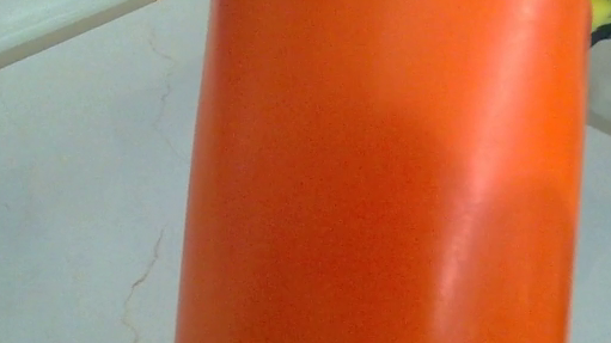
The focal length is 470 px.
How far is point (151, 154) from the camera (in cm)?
36.6
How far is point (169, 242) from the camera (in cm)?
32.0
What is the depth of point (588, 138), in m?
0.53
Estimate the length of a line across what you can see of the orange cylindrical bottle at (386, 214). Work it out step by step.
Physical size ≈ 5.2 cm
Endpoints: (190, 199), (574, 229)
Size in pixels = sqrt((574 - 190)^2 + (229 - 199)^2) = 385 px
